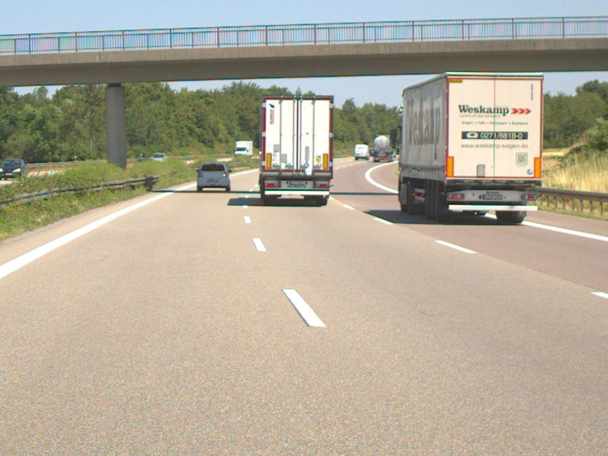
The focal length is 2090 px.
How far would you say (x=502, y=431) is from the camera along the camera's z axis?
12048 millimetres

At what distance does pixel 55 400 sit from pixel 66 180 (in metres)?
54.2

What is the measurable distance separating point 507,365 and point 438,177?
4951 centimetres

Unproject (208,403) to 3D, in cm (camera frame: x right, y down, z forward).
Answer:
(-61, 110, 1326)

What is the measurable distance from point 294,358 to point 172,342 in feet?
5.38

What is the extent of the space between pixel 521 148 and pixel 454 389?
4041cm

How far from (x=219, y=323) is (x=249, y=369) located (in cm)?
432

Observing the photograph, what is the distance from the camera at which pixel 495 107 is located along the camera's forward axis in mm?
54269

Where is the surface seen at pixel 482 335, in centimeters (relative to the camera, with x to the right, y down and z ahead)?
(160, 96, 1895)

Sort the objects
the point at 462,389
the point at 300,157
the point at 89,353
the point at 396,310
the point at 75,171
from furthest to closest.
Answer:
the point at 300,157 → the point at 75,171 → the point at 396,310 → the point at 89,353 → the point at 462,389

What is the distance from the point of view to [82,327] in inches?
750

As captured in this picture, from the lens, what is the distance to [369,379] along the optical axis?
14.8 metres

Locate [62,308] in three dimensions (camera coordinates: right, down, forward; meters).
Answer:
(-2.51, 0.83, 21.68)

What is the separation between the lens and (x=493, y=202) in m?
54.4

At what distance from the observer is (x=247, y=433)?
11.8 meters

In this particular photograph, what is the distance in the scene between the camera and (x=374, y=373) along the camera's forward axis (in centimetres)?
1528

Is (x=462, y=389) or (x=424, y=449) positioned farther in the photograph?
(x=462, y=389)

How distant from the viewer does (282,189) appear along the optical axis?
74796 mm

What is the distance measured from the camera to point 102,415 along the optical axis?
41.0 ft

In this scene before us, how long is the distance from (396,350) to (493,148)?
123ft

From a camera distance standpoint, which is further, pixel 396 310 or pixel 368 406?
pixel 396 310

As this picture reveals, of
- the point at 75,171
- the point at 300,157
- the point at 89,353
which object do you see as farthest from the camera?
the point at 300,157
